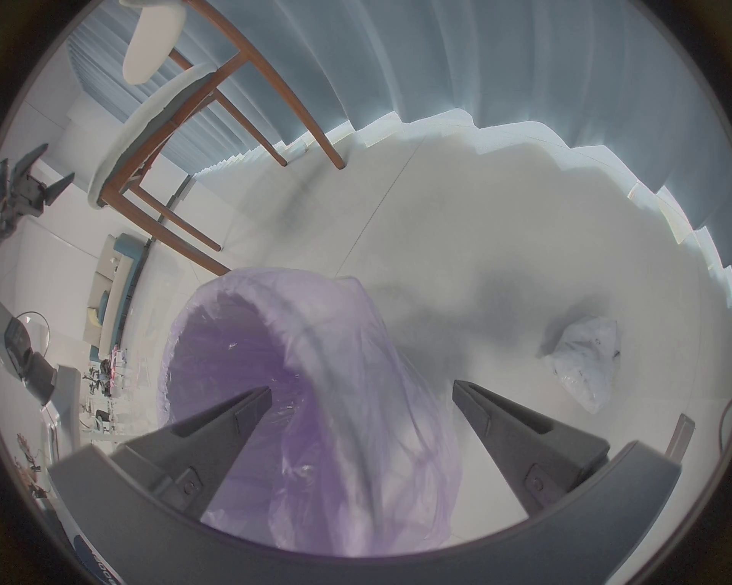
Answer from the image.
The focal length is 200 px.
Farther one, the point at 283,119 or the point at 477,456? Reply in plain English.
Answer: The point at 283,119, it's more distant.
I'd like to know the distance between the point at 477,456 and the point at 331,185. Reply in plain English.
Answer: roughly 656 millimetres
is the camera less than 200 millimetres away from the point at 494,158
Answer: nope
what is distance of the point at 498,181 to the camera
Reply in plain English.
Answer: 315 millimetres from the camera.
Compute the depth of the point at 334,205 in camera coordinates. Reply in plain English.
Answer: Around 466 millimetres.
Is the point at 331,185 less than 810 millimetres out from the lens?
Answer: yep
